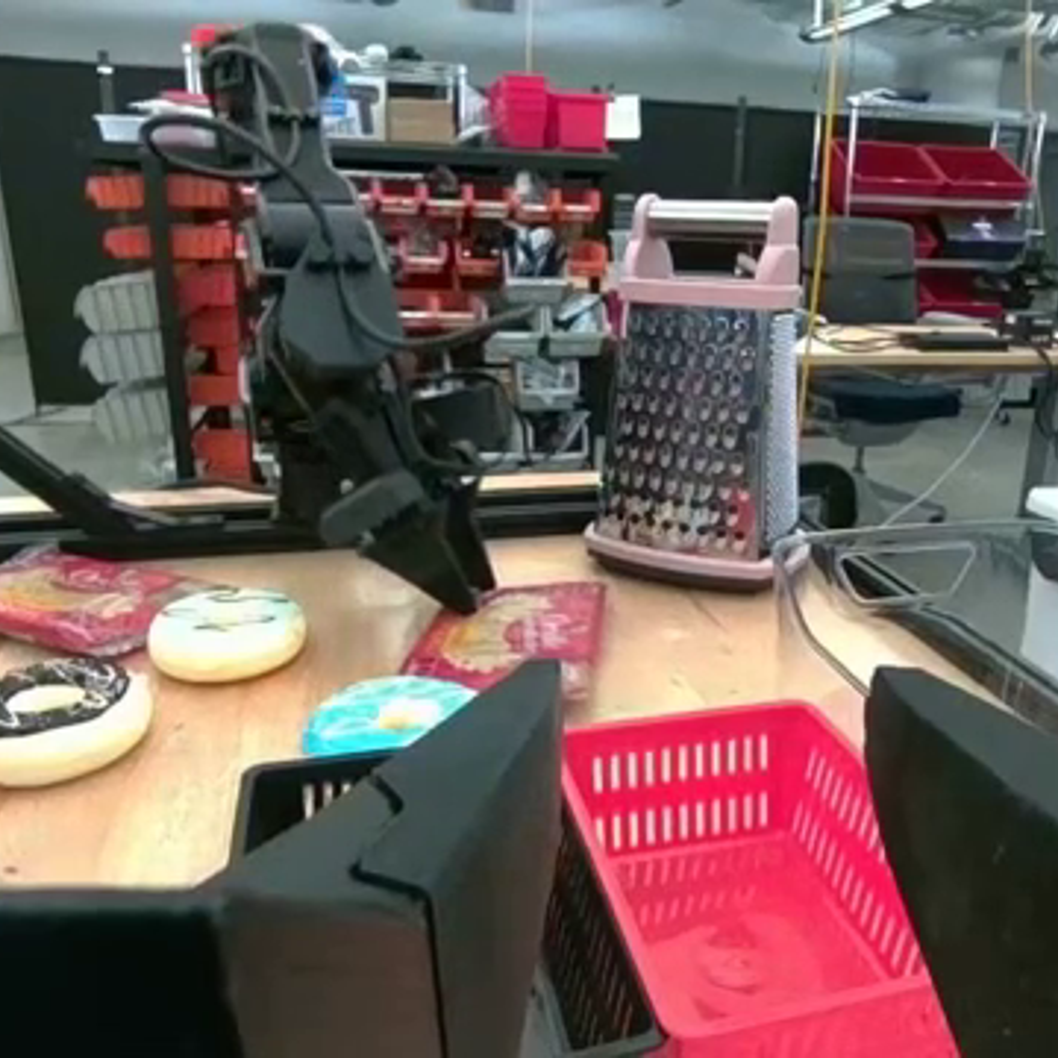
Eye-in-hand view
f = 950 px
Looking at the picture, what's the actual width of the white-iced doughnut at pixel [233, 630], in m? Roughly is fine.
~0.08 m
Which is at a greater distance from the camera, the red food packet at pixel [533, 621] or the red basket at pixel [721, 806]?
the red food packet
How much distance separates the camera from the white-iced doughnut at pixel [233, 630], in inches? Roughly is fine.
~20 in
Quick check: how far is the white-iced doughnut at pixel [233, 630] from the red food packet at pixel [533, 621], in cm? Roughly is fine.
~17 cm
